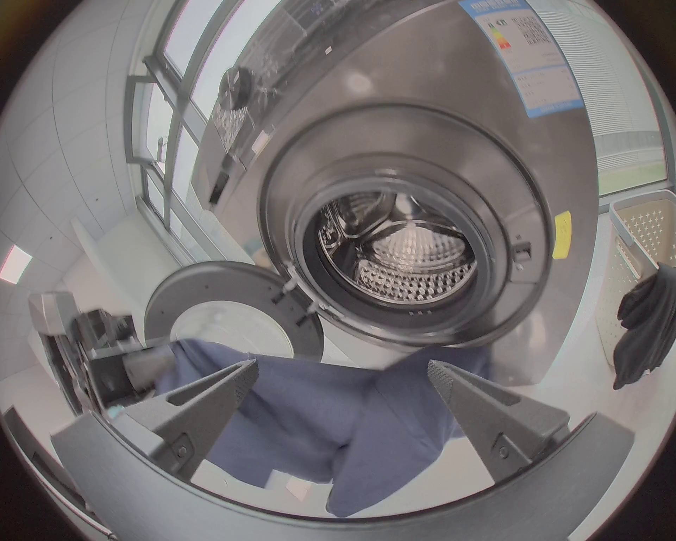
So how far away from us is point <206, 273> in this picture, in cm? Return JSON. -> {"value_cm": 30.9}
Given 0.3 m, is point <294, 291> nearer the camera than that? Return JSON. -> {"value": false}
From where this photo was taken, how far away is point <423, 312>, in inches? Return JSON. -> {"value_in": 14.4}
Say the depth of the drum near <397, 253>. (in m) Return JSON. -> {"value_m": 0.572}
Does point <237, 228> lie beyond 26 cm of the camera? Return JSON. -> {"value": true}
